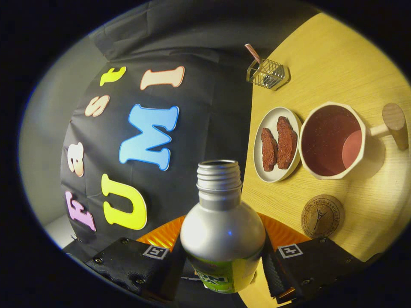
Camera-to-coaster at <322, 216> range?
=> I'd say 13.7 centimeters.
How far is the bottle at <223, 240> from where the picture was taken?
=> I'd say 7.4 centimeters.
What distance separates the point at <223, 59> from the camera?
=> It's 70.4 centimeters away.
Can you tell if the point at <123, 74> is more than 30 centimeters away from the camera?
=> yes
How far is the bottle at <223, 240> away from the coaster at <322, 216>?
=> Straight line: 18.4 centimeters.
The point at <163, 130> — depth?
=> It's 64.3 centimeters away.
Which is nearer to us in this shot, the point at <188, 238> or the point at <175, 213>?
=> Closer: the point at <188, 238>
